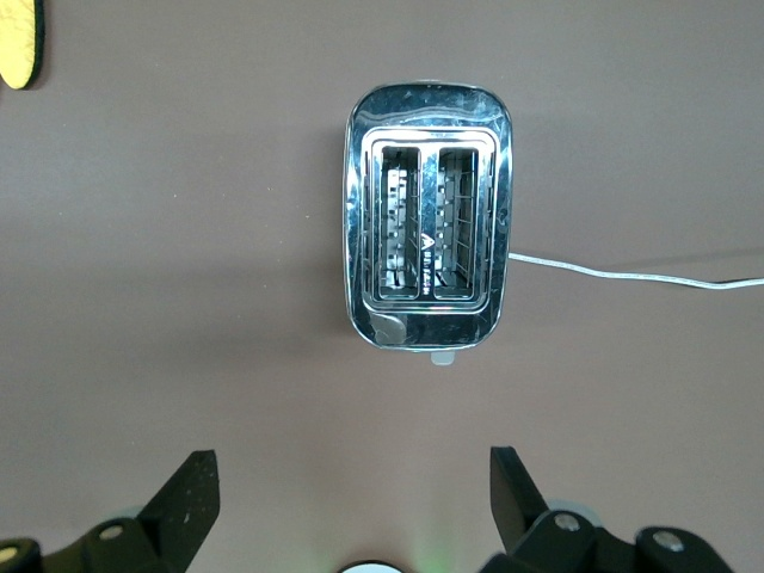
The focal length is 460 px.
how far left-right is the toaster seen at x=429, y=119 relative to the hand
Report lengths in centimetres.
Right by 5.2 centimetres

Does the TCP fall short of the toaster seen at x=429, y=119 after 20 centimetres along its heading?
Yep

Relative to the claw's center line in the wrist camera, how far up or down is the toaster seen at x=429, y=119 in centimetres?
Up by 17.8 centimetres

